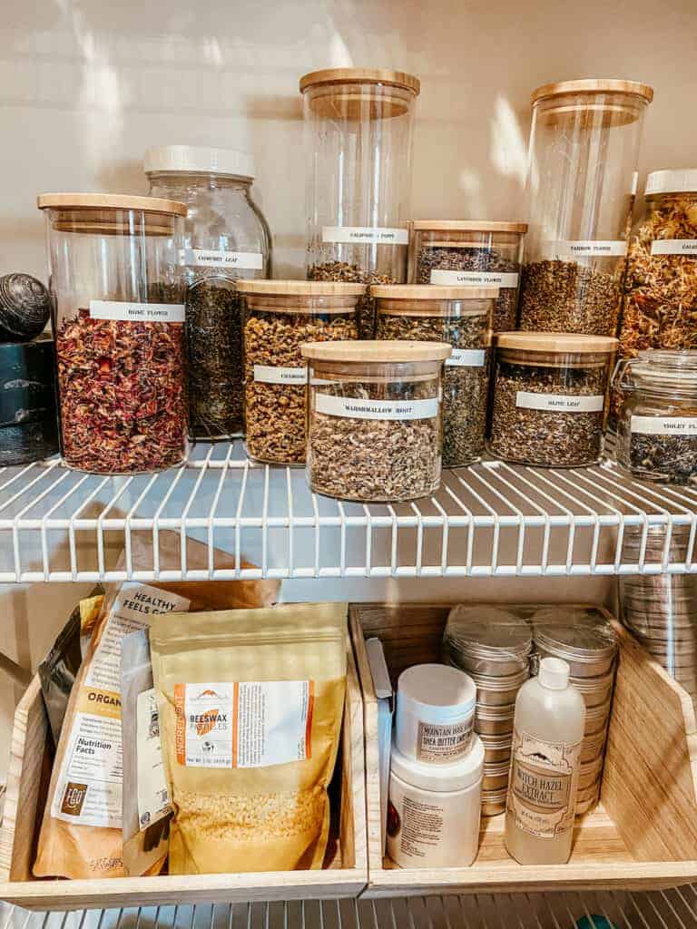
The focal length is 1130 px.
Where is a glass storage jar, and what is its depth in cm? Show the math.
Pixel: (214, 273)
Edge pixels: (208, 151), (222, 437)
Size in the image = sqrt((222 - 208)^2 + (437 - 151)^2) = 286 px
Physical size ≈ 23.5 cm
Depth = focal length * physical size / size in the image = 1130 * 23.5 / 286 = 92.8 cm
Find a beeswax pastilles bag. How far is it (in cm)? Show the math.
Pixel: (249, 733)
Edge pixels: (241, 871), (257, 611)
Size in the image = sqrt((257 - 241)^2 + (871 - 611)^2) = 260 px
Physical size ≈ 20.6 cm
Depth = focal length * physical size / size in the image = 1130 * 20.6 / 260 = 89.5 cm
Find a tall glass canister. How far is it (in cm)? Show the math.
Pixel: (119, 330)
Edge pixels: (105, 193), (127, 472)
Size in the image = sqrt((127 - 105)^2 + (472 - 193)^2) = 280 px
Physical size ≈ 21.1 cm
Depth = focal length * physical size / size in the image = 1130 * 21.1 / 280 = 85.2 cm
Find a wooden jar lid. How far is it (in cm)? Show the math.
Pixel: (377, 352)
Edge pixels: (300, 350), (451, 352)
Size in the image = sqrt((451 - 300)^2 + (352 - 350)^2) = 151 px
Physical size ≈ 10.6 cm
Depth = focal length * physical size / size in the image = 1130 * 10.6 / 151 = 79.3 cm
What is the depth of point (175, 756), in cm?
88.4
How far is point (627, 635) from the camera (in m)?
1.00
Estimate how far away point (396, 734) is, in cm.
92.0
